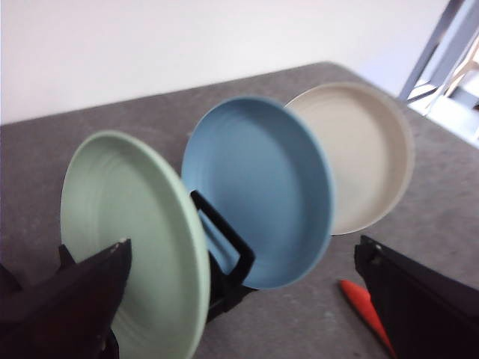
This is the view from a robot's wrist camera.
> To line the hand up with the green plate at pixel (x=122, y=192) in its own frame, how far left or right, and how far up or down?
Move 4.4 inches to the left and 1.9 inches down.
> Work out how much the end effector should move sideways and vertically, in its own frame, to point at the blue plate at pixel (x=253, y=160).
Aligning the claw with the blue plate at pixel (x=253, y=160) in the tool frame takes 0.4 inches to the right and 1.6 inches down.
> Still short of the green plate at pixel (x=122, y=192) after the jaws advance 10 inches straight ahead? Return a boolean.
false
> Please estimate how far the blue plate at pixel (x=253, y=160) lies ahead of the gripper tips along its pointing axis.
9.9 inches ahead.
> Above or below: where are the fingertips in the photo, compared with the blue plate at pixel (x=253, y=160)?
The fingertips appear below the blue plate at pixel (x=253, y=160) in the photo.
